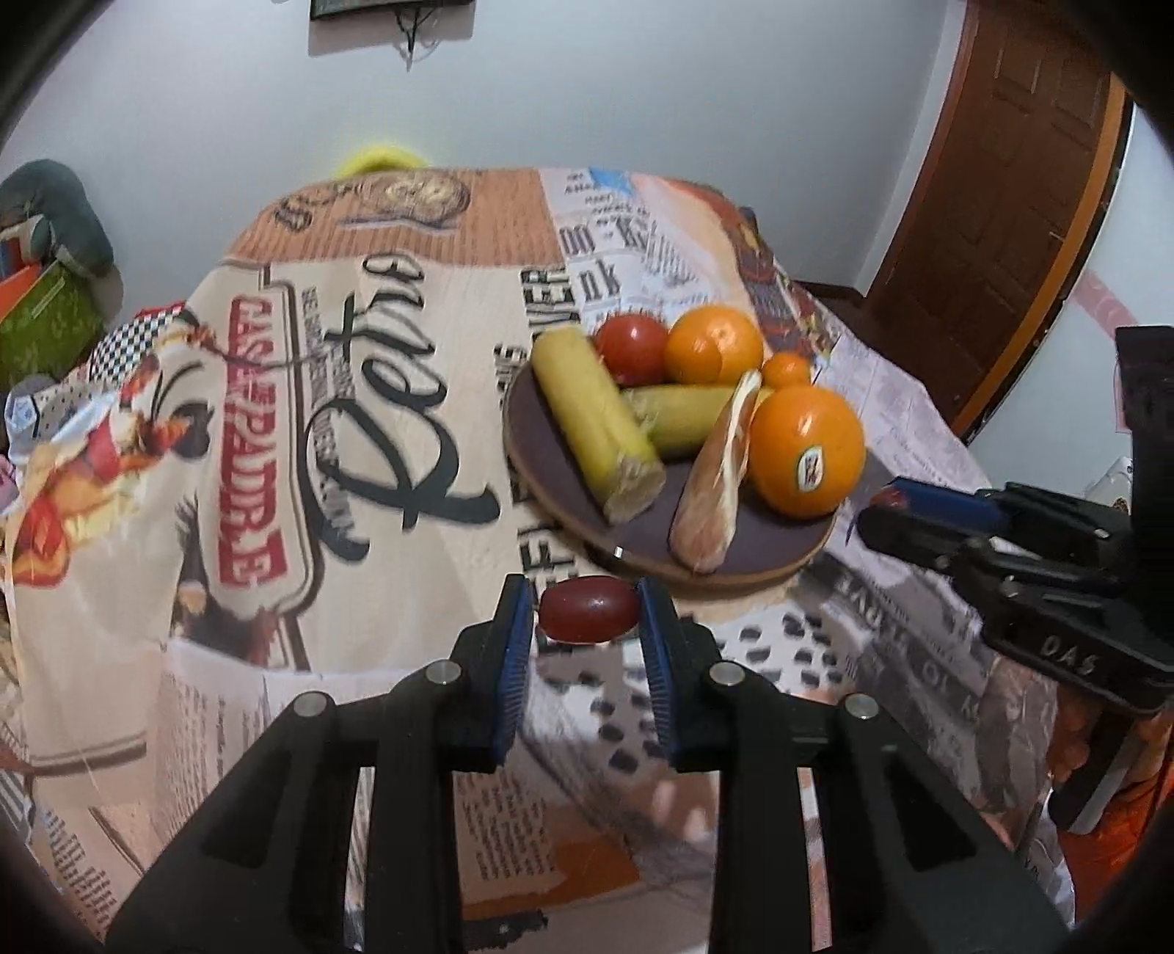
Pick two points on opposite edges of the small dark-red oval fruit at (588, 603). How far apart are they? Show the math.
Actual size ≈ 1.9 cm
Edges: (587, 576), (590, 645)
Apparent size = √((590 - 587)² + (645 - 576)²) = 69 px
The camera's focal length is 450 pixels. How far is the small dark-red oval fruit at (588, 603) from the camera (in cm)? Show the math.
Distance = focal length · actual size / apparent size = 450 · 1.9 / 69 = 12.4 cm
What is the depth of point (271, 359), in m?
0.255
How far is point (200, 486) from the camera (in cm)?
16.6
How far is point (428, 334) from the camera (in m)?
0.293
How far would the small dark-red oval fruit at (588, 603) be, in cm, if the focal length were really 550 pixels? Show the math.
Distance = focal length · actual size / apparent size = 550 · 1.9 / 69 = 15.1 cm
